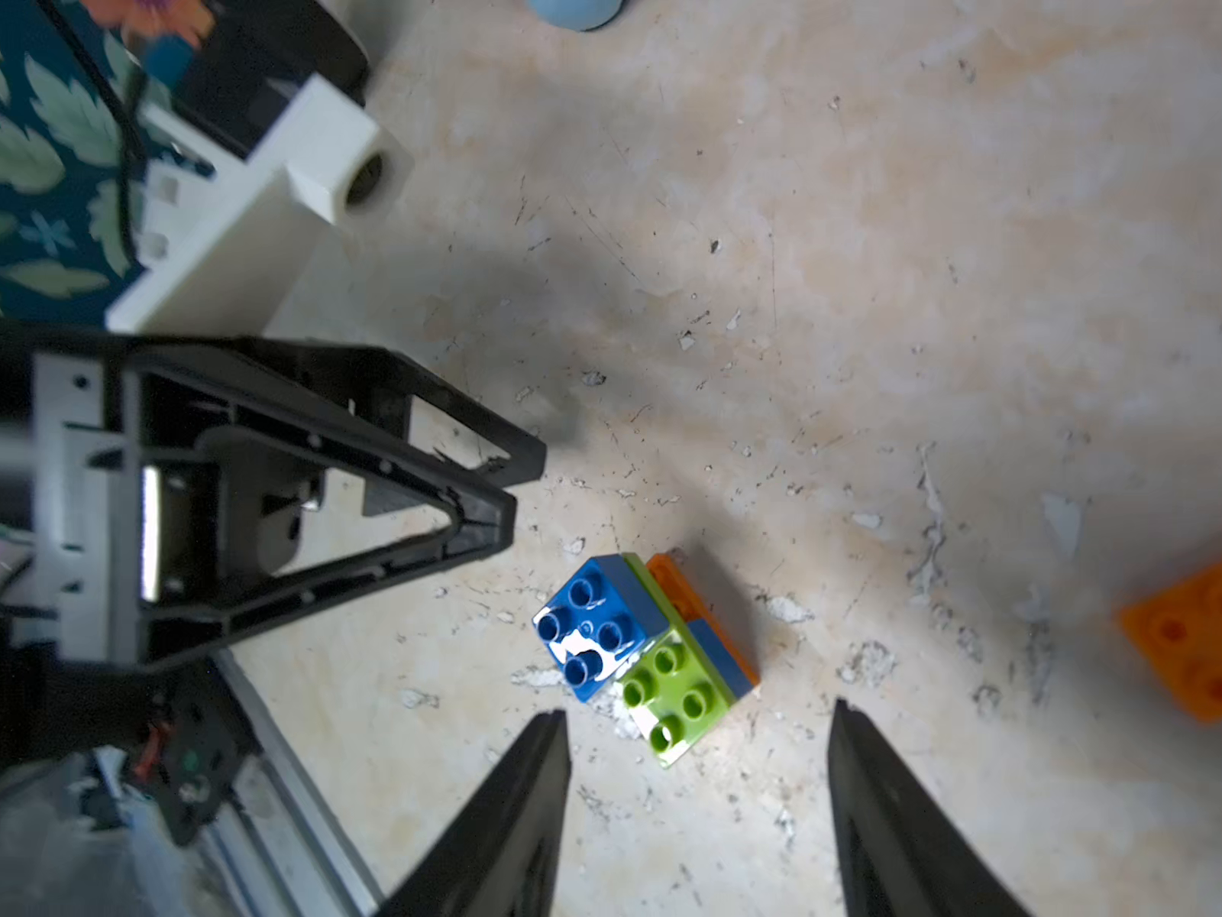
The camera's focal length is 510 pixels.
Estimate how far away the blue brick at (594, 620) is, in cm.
15.3
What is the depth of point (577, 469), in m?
0.25
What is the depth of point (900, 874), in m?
0.07
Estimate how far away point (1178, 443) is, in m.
0.16
